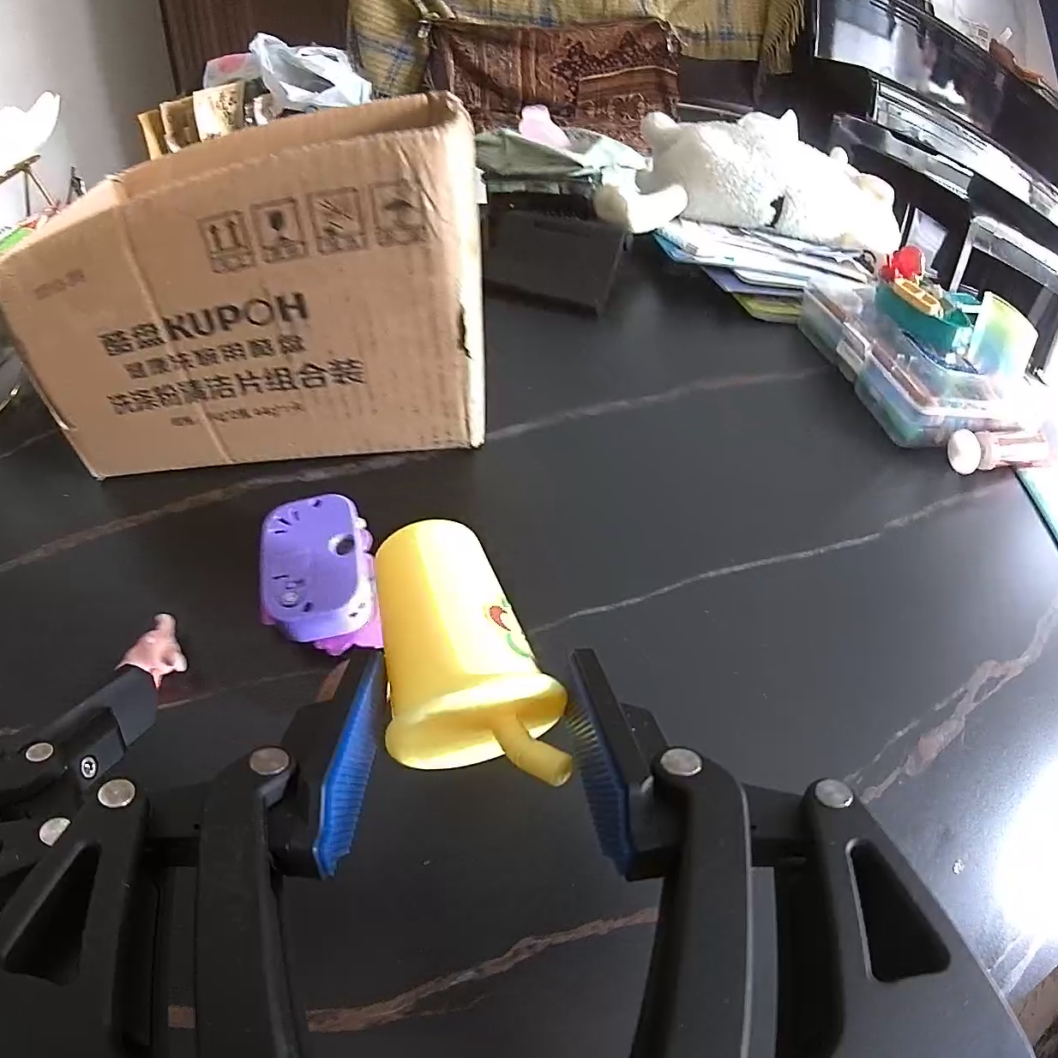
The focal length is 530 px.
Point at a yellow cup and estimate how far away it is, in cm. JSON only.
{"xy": [470, 690], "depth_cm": 9.8}
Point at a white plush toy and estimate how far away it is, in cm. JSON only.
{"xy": [746, 172], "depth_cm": 33.0}
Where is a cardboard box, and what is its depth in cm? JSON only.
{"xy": [274, 291], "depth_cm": 18.0}
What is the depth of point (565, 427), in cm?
26.3
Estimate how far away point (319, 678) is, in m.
0.186
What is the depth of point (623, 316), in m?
0.335
